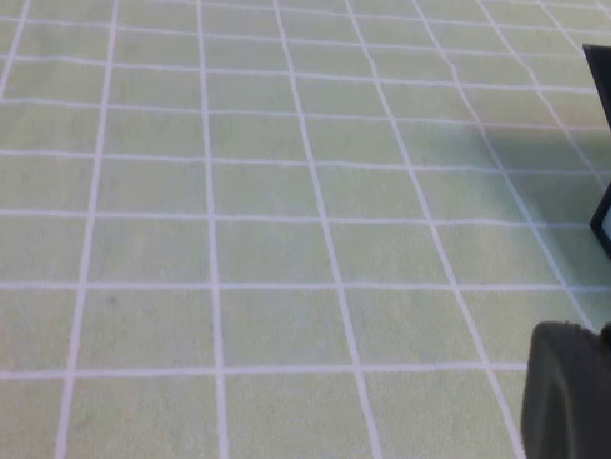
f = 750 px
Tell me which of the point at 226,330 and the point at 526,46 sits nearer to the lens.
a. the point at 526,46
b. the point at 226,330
b. the point at 226,330

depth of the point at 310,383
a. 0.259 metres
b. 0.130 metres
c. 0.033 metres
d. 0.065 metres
a. 0.259 metres

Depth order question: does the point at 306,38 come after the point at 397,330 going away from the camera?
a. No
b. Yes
b. Yes

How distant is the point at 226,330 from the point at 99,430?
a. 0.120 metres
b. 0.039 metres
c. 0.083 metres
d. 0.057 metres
d. 0.057 metres

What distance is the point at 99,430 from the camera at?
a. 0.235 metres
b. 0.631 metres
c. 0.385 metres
a. 0.235 metres

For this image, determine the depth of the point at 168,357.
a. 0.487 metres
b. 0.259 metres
b. 0.259 metres

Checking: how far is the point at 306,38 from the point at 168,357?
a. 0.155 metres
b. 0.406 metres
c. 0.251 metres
c. 0.251 metres

